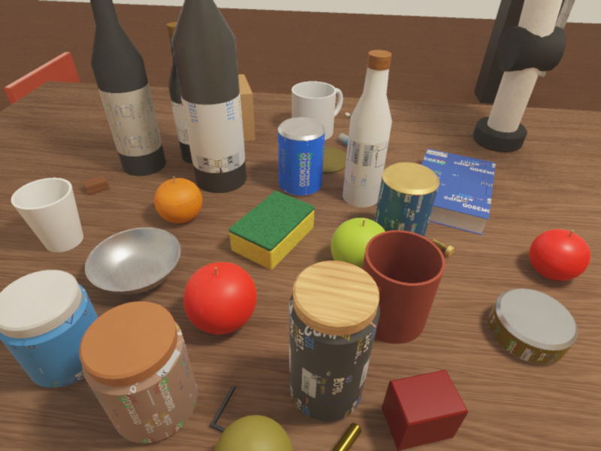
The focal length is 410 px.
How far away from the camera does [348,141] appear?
2.012 feet

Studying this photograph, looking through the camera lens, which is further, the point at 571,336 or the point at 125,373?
the point at 571,336

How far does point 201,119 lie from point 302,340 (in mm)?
399

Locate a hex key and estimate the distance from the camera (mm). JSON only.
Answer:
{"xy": [220, 410], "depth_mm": 399}

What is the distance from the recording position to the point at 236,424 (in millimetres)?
336

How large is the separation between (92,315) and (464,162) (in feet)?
2.02

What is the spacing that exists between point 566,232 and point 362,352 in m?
0.36

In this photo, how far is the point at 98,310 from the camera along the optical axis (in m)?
0.49

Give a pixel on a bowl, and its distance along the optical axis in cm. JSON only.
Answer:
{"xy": [133, 261], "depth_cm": 55.3}

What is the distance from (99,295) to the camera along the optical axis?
0.51 metres

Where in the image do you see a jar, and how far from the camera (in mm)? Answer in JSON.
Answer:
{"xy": [330, 337], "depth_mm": 310}

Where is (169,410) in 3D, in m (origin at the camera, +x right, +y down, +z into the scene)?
(-0.115, 0.162, 0.357)

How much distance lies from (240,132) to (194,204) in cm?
14.1

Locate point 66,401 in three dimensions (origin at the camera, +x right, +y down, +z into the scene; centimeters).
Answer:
(-23.3, 17.6, 40.7)

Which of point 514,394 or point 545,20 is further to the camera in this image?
point 545,20

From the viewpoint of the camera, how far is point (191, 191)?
0.59 metres

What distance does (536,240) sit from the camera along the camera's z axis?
53.9cm

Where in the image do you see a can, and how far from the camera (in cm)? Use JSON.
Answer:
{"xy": [533, 326], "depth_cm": 44.4}

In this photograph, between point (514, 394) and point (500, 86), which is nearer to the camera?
point (514, 394)

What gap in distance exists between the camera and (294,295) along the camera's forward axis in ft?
1.05

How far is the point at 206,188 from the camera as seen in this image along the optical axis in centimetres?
68.3
